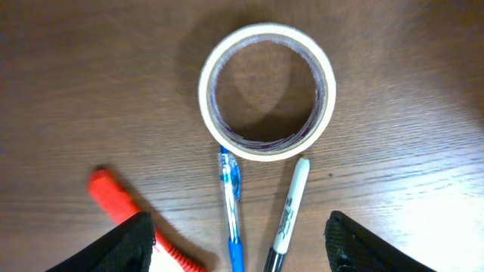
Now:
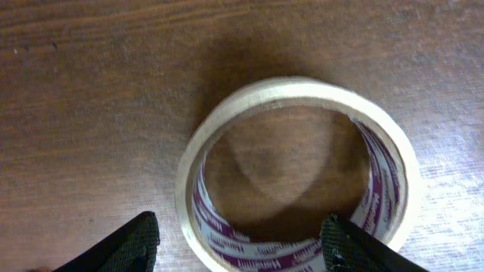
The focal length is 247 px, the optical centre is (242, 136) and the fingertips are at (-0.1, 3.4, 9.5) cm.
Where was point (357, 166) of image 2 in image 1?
[308, 87]
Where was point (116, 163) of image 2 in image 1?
[161, 87]
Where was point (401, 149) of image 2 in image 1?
[324, 69]
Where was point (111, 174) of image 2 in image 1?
[158, 94]
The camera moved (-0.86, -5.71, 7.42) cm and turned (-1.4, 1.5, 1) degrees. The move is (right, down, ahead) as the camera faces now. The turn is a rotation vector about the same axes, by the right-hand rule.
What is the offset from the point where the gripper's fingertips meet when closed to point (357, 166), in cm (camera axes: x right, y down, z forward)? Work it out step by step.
Match in image 1: (308, 87)
Lens distortion: small
Without the rotation = (308, 87) rotated by (1.4, -1.5, -1) degrees = (301, 80)
Shift in y = 80 - 166 = -86 px
Pixels from centre = 80 - 136 = -56 px
Depth = (focal length × move down - pixels from centre × move ahead) / shift = (247 × (-5.71) - (-56) × 7.42) / (-86) = (-1410.37 - (-415.52)) / (-86) = -994.85 / (-86) = 11.6 cm
Right of the camera = (x - centre x) × depth / focal length = (357 - 242) × 11.6 / 247 = 5.4 cm
Down from the camera = (y - centre y) × depth / focal length = (166 - 136) × 11.6 / 247 = 1.4 cm
Offset = (right, down, depth) - fingertips = (5.4, 1.4, 11.6) - (-0.1, 3.4, 9.5) = (5.5, -2.0, 2.1) cm
Would the fingertips close on that exact spot? no
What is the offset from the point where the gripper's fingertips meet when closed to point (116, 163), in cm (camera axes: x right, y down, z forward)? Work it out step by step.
Match in image 1: (161, 87)
Lens distortion: small
Without the rotation = (161, 87) rotated by (1.4, -1.5, -1) degrees = (152, 82)
Shift in y = 82 - 163 = -81 px
Pixels from centre = 82 - 136 = -54 px
Depth = (focal length × move down - pixels from centre × move ahead) / shift = (247 × (-5.71) - (-54) × 7.42) / (-81) = (-1410.37 - (-400.68)) / (-81) = -1009.69 / (-81) = 12.5 cm
Right of the camera = (x - centre x) × depth / focal length = (116 - 242) × 12.5 / 247 = -6.4 cm
Down from the camera = (y - centre y) × depth / focal length = (163 - 136) × 12.5 / 247 = 1.4 cm
Offset = (right, down, depth) - fingertips = (-6.4, 1.4, 12.5) - (-0.1, 3.4, 9.5) = (-6.3, -2.0, 3.0) cm
Would the fingertips close on that exact spot? no
